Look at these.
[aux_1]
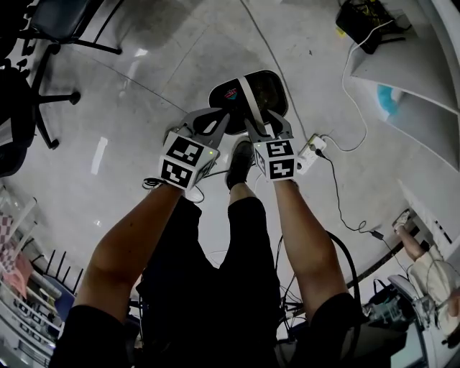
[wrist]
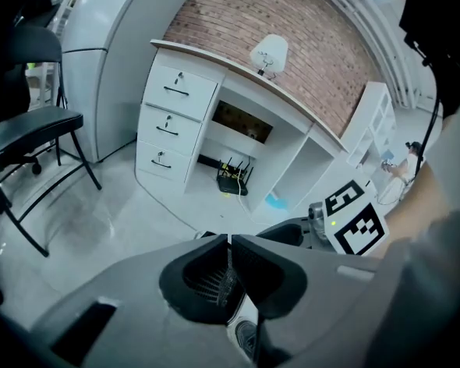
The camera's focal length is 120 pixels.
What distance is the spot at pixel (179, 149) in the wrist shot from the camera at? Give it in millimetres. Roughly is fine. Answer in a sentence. The depth at the spot at pixel (179, 149) in the wrist shot is 556 millimetres.
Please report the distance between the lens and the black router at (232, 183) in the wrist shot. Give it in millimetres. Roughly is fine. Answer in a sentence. The camera is separated from the black router at (232, 183) in the wrist shot by 1041 millimetres.
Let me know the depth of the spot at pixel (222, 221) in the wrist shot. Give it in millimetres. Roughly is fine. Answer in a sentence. Seen from the camera, the spot at pixel (222, 221) in the wrist shot lies at a depth of 722 millimetres.
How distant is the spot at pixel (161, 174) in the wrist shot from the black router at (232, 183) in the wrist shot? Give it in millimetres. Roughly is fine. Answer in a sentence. A string stretched from the black router at (232, 183) in the wrist shot to the spot at pixel (161, 174) in the wrist shot would measure 592 millimetres.
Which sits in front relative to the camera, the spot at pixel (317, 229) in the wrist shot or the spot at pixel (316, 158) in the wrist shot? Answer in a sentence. Measured from the camera, the closer of the spot at pixel (317, 229) in the wrist shot and the spot at pixel (316, 158) in the wrist shot is the spot at pixel (317, 229) in the wrist shot.
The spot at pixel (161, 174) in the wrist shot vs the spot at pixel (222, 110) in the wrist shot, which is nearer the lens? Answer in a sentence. Comparing how far the spot at pixel (161, 174) in the wrist shot and the spot at pixel (222, 110) in the wrist shot are from the camera, the nearer is the spot at pixel (161, 174) in the wrist shot.
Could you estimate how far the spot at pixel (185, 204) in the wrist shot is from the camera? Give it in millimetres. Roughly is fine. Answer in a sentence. The spot at pixel (185, 204) in the wrist shot is at a depth of 696 millimetres.
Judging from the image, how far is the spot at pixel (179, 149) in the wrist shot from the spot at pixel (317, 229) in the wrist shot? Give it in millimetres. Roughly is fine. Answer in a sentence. distance from the spot at pixel (179, 149) in the wrist shot to the spot at pixel (317, 229) in the wrist shot is roughly 616 millimetres
